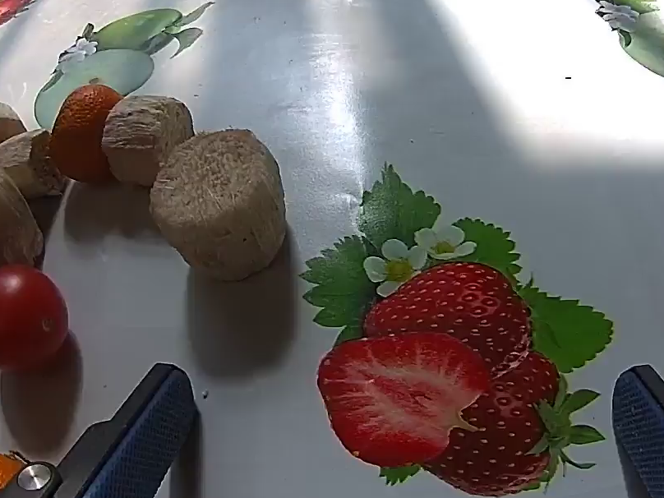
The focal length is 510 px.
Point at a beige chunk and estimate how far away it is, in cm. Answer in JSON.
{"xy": [216, 194], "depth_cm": 11.1}
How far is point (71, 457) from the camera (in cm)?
6.8
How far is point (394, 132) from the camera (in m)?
0.164
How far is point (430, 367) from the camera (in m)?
0.117
